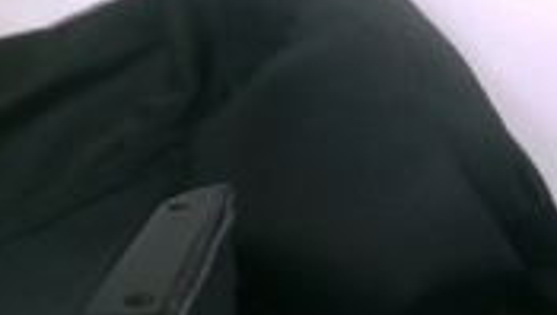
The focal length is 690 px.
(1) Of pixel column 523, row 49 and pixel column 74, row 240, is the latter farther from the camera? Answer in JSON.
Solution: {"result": false}
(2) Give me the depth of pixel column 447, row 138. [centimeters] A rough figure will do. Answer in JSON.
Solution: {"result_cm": 17}
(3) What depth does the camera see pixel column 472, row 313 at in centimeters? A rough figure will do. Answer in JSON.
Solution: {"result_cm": 13}
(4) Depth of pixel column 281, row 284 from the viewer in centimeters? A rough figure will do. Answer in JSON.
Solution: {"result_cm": 14}
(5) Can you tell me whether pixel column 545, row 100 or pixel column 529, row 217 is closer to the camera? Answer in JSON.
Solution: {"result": "pixel column 529, row 217"}
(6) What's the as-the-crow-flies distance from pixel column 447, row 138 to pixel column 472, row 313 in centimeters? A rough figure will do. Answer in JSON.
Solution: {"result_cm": 5}
